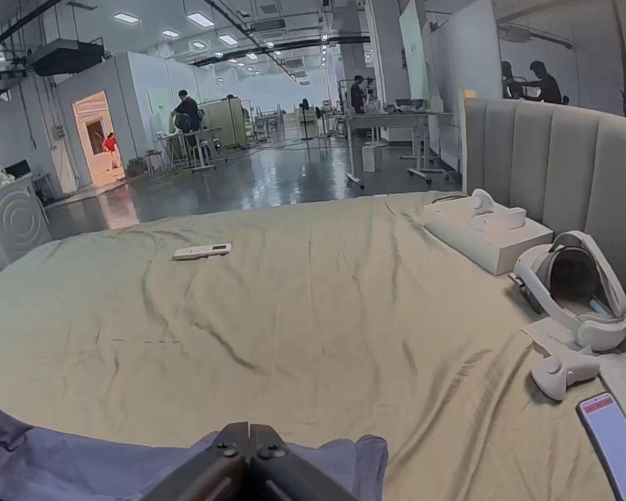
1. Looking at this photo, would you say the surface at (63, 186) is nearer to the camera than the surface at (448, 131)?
No.
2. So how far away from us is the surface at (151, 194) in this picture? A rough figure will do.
4.4 m.
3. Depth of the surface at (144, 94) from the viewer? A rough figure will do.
6.1 m.
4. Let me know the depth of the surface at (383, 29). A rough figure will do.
4.9 m.
